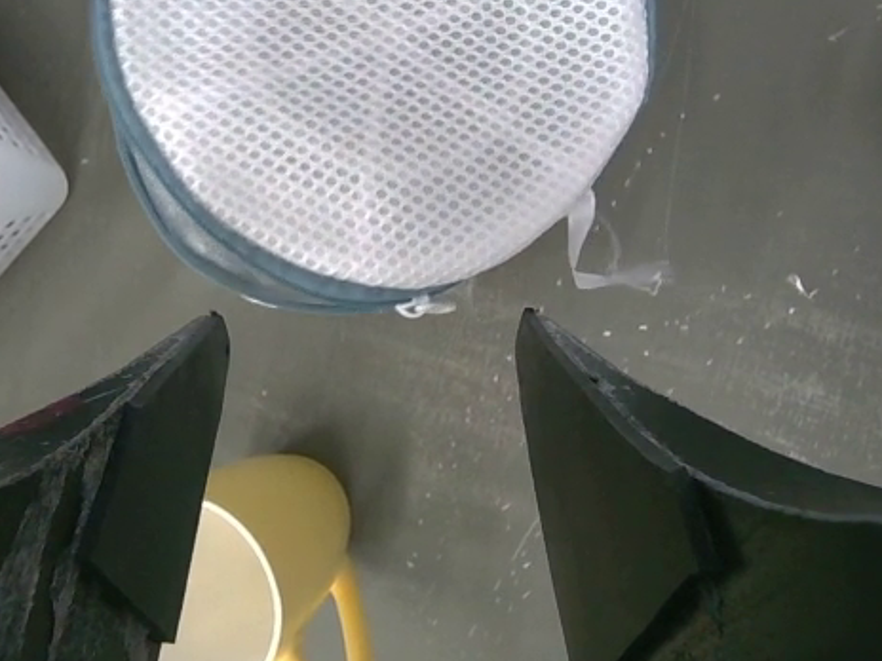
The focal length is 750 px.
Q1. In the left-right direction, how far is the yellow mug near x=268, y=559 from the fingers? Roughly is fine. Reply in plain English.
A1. The lateral offset of the yellow mug near x=268, y=559 from the gripper fingertips is 0.04m to the left.

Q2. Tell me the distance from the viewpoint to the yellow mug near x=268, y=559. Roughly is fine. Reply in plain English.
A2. Looking through the camera, the yellow mug near x=268, y=559 is about 0.28m away.

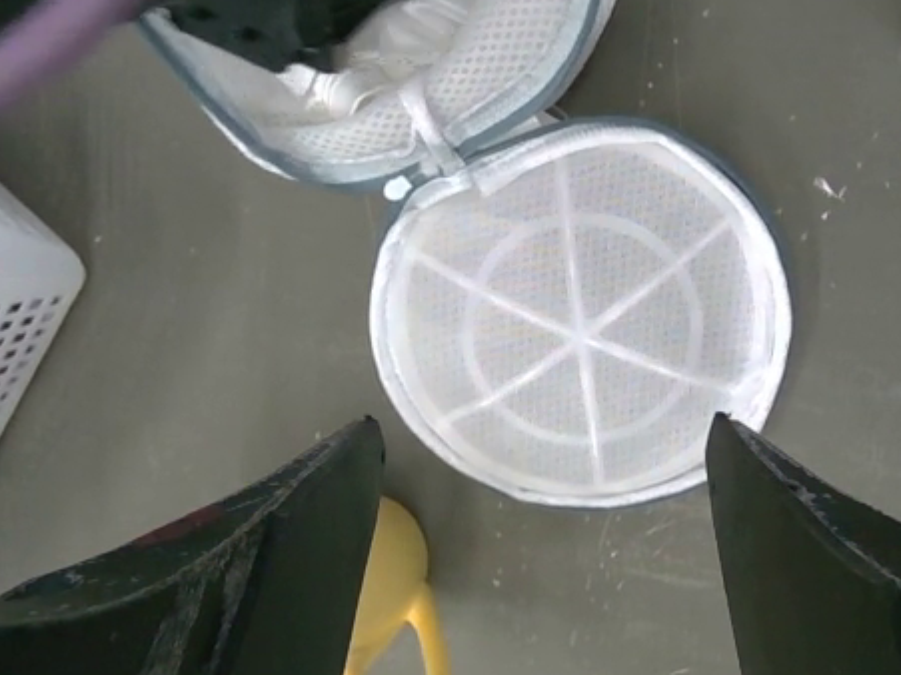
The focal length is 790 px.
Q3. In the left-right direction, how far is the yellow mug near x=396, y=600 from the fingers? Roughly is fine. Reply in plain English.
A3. The lateral offset of the yellow mug near x=396, y=600 from the gripper fingertips is 0.06m to the left.

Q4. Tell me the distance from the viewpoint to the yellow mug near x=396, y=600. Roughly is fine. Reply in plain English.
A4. Looking through the camera, the yellow mug near x=396, y=600 is about 0.32m away.

